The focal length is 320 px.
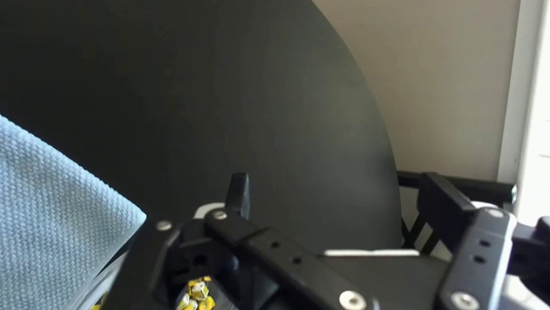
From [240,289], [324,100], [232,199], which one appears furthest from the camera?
[324,100]

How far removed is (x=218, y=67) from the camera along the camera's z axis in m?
0.380

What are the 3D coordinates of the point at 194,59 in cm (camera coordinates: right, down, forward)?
(-9.6, -11.2, 36.5)

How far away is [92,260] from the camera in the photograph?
0.337 meters

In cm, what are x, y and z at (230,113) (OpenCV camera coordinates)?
(-5.9, -5.3, 39.6)

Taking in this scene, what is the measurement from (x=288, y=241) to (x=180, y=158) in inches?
11.91

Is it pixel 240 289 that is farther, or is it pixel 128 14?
pixel 128 14

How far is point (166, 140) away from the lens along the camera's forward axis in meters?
0.361

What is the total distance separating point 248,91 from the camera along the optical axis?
0.404 metres

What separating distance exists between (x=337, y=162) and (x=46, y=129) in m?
0.373

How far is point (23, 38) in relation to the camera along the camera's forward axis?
28.6 cm

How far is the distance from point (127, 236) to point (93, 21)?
0.223m

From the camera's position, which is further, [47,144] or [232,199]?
[47,144]

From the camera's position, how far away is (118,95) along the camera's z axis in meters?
0.331

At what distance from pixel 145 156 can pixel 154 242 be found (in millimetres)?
276

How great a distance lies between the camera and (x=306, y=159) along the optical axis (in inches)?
18.31

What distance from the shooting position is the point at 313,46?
44.3 centimetres

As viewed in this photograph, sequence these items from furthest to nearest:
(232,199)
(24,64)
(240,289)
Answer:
(24,64)
(232,199)
(240,289)

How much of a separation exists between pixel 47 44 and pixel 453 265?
0.363 meters

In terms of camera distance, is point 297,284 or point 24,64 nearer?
point 297,284

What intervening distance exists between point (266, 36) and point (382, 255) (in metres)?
0.362

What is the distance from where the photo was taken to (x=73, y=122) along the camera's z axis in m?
0.313

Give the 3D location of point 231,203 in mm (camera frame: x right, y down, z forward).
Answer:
(-18, 19, 128)
